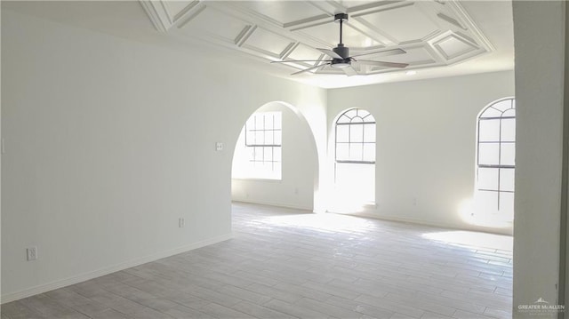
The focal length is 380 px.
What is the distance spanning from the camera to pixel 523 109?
0.87 metres

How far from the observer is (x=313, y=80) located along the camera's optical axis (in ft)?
23.0

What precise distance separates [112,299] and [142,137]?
1861 millimetres

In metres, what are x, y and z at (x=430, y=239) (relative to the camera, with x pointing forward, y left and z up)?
(5.85, -2.22, -1.22)

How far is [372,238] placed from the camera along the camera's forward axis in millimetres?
5871

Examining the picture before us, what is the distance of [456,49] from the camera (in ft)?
17.0

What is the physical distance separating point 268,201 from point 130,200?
16.1 feet

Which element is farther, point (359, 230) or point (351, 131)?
point (351, 131)

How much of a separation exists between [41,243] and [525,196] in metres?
4.11

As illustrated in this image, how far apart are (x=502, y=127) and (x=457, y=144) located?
0.75 m

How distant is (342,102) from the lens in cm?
800

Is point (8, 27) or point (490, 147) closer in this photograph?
point (8, 27)

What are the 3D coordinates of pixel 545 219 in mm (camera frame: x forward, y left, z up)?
(845, -573, -131)

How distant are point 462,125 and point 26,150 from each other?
6.29 m

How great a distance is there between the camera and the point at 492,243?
5.63 meters

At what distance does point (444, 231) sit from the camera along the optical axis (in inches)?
253

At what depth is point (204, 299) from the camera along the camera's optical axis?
11.7ft

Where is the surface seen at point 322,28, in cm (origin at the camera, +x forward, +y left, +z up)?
(437, -43, 148)

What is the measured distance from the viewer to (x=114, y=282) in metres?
4.00

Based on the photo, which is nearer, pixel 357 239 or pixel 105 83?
pixel 105 83

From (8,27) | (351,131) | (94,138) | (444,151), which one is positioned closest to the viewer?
(8,27)

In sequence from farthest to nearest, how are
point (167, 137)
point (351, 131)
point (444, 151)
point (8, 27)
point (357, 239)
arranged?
point (351, 131) > point (444, 151) > point (357, 239) > point (167, 137) > point (8, 27)

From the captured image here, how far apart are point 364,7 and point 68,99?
309 centimetres
